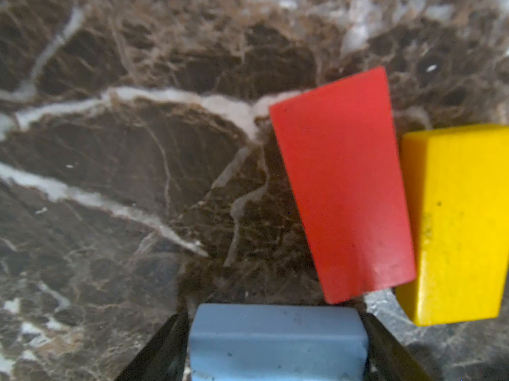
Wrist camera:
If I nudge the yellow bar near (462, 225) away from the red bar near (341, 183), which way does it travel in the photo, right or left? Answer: right
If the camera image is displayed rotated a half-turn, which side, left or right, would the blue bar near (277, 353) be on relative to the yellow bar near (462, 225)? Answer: right
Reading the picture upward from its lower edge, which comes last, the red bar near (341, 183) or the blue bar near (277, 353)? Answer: the red bar
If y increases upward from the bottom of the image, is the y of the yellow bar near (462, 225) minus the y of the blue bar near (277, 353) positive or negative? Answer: positive
